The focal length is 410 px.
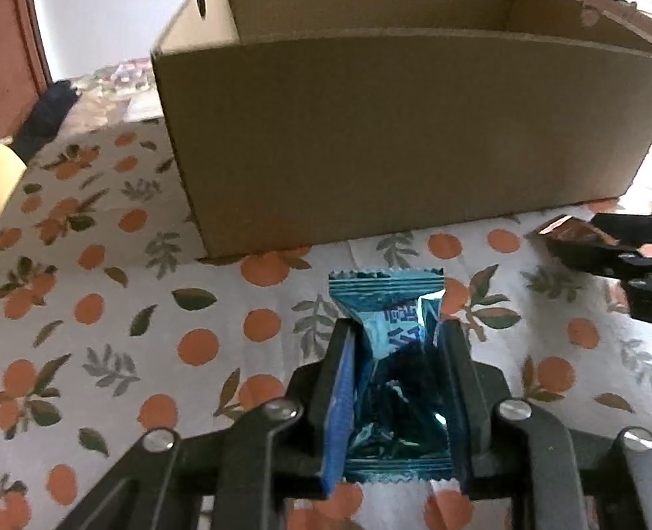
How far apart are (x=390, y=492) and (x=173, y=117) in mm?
174

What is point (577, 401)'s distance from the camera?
162 millimetres

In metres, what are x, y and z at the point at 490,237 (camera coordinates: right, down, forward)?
(0.099, -0.016, 0.232)

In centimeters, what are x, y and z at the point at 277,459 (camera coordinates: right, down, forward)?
(-1.1, 3.8, 7.4)

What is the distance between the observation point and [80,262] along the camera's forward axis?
0.750 feet

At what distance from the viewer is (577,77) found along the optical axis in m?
0.162

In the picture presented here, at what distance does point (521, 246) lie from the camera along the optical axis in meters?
0.227

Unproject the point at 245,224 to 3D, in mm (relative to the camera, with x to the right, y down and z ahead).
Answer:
(-42, -20, 208)

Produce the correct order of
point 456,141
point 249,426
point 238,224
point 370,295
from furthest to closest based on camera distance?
point 238,224, point 456,141, point 370,295, point 249,426

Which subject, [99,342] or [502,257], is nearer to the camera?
[99,342]

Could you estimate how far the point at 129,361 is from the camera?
0.612 feet

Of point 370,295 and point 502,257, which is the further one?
point 502,257

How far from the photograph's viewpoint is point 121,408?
0.170 meters

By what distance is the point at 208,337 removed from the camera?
0.196 m

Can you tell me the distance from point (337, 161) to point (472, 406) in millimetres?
135

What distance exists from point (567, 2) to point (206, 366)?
0.383m

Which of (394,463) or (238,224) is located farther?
(238,224)

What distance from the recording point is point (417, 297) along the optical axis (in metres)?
0.122

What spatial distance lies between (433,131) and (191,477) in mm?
170

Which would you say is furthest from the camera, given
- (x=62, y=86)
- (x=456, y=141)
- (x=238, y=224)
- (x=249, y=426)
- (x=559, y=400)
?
(x=62, y=86)

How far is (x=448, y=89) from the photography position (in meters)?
0.161

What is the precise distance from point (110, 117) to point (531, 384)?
93.9 cm

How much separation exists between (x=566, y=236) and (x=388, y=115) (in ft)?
0.458
